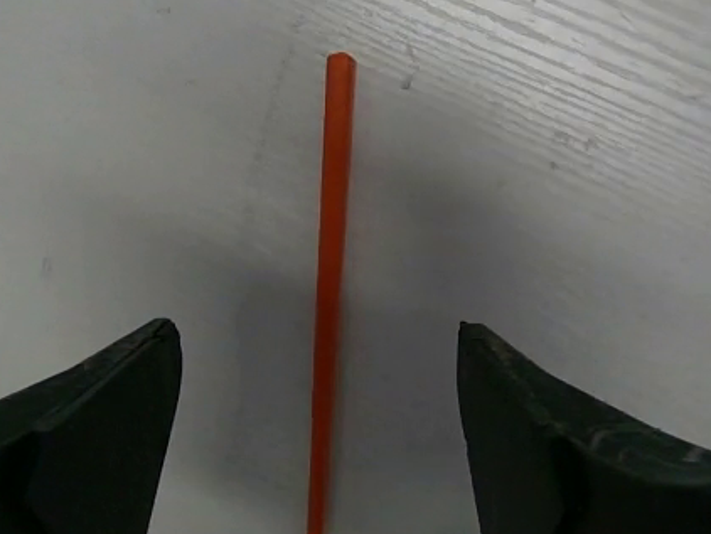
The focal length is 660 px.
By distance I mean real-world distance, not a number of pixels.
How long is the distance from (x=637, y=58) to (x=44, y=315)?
0.603ft

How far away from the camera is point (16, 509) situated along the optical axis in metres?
0.075

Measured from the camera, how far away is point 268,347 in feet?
0.641

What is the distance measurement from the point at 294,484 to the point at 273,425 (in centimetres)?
2.1

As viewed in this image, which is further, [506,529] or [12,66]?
[12,66]

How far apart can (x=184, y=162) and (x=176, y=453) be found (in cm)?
9.2

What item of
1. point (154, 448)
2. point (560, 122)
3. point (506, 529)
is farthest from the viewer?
point (560, 122)

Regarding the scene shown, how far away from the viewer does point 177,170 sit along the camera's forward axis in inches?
7.32

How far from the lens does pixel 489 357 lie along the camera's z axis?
11.8 cm

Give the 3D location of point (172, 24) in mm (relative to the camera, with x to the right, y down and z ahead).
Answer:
(-49, -65, 176)

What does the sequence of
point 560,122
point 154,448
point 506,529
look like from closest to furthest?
point 506,529 < point 154,448 < point 560,122

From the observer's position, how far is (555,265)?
0.179 m

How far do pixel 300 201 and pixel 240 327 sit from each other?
4.2 centimetres

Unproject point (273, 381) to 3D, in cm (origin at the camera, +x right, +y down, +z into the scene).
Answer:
(-2.5, 3.4, 19.8)

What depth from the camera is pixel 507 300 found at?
183 millimetres

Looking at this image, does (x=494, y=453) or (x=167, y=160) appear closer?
(x=494, y=453)

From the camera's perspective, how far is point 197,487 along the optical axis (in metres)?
0.211

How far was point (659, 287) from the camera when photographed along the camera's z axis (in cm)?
17.6

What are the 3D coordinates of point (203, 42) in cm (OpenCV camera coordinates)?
(-4.1, -6.0, 17.6)

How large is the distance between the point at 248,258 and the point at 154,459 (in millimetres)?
74

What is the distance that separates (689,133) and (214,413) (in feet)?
0.505

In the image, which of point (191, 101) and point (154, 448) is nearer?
point (154, 448)

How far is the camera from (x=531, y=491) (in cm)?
9.1
